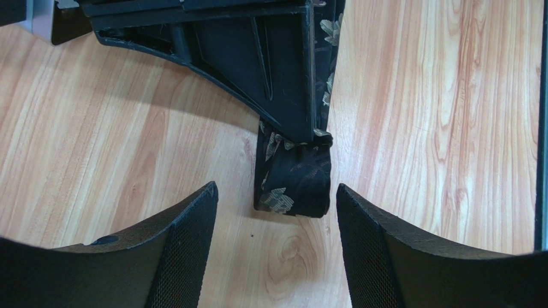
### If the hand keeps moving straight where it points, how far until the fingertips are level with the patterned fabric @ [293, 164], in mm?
15 millimetres.

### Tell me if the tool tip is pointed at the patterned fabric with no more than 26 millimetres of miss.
Yes.

